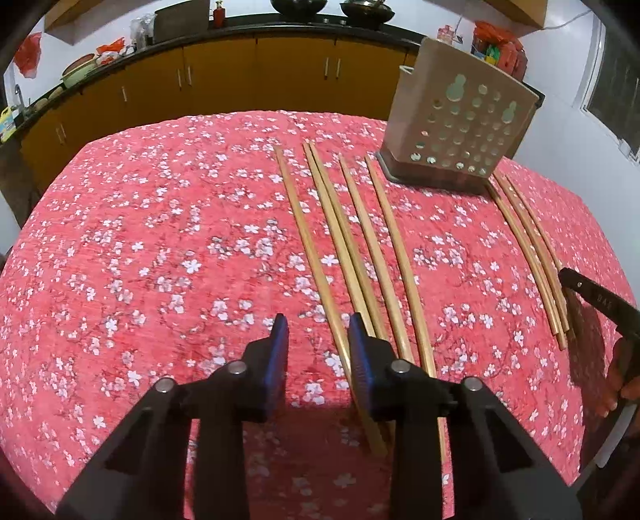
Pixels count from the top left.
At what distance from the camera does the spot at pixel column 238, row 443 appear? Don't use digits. two inches
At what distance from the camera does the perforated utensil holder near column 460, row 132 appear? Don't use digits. seven inches
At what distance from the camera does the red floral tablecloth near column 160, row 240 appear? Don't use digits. six inches
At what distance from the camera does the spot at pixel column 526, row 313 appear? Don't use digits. six inches
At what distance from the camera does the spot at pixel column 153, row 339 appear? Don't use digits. five inches
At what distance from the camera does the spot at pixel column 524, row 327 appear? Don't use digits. six inches
